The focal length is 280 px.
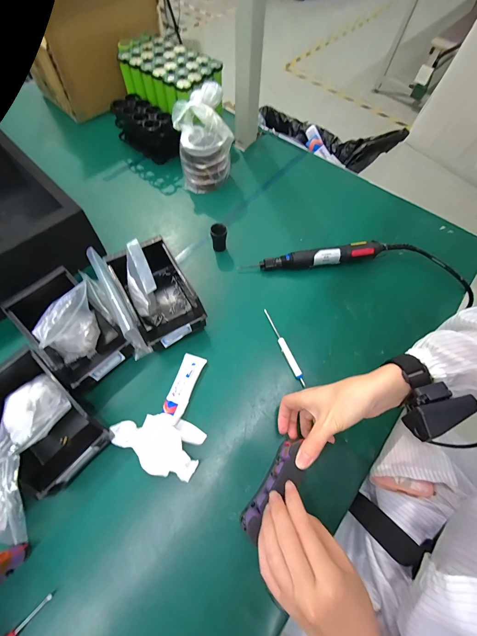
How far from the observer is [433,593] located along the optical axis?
21.7 cm

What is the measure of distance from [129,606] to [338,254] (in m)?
0.609

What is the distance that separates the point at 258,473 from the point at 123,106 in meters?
0.785

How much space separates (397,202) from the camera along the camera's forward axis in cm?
65.8

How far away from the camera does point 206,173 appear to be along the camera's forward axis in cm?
61.7

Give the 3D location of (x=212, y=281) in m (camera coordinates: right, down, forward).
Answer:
(-0.052, -0.070, 0.542)

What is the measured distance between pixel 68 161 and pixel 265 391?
2.589 ft

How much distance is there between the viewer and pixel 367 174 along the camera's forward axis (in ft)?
7.625

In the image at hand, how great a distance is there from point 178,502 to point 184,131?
2.202ft

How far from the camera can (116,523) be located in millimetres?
374

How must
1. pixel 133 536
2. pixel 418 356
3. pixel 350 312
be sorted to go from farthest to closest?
pixel 350 312
pixel 133 536
pixel 418 356

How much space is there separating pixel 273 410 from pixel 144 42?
884 mm

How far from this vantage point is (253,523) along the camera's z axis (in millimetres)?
292

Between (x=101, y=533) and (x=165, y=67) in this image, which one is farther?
(x=165, y=67)

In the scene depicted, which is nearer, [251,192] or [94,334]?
[94,334]

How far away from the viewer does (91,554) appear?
1.171ft

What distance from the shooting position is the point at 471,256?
60.5 centimetres

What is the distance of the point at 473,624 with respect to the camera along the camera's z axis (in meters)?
0.193

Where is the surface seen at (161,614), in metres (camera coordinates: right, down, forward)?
(-0.093, 0.357, 0.334)

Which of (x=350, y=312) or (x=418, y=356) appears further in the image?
(x=350, y=312)

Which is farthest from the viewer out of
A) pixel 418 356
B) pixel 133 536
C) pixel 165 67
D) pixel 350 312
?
pixel 165 67

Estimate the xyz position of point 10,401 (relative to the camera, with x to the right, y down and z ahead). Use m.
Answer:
(-0.304, 0.111, 0.370)

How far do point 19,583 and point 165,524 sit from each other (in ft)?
0.589
